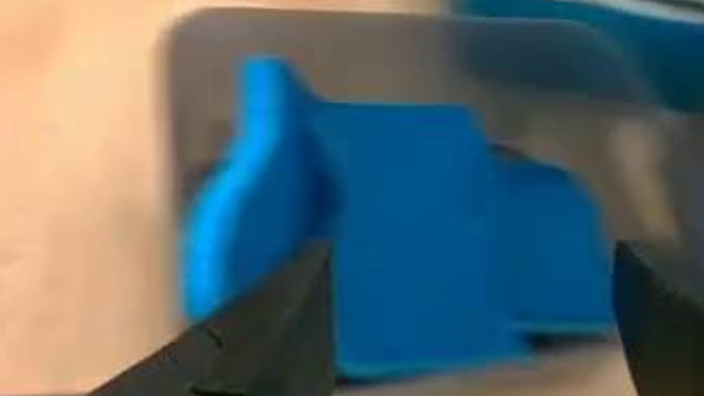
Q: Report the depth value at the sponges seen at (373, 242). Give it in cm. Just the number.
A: 24.4
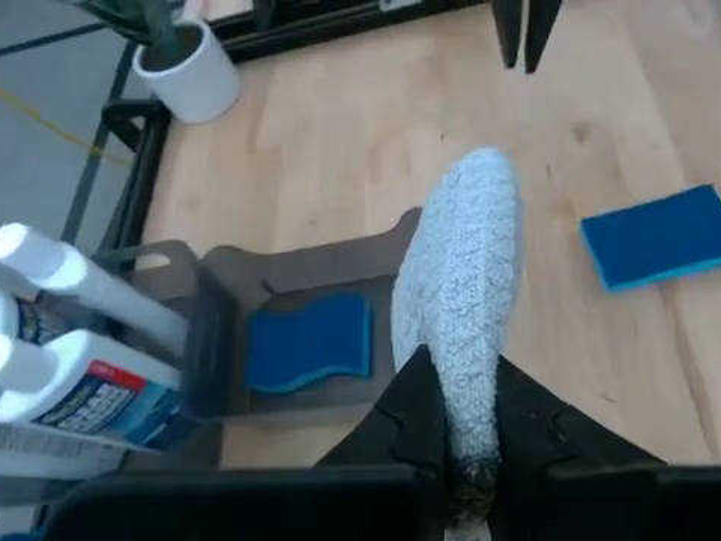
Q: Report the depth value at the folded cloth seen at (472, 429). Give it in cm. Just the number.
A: 7.8
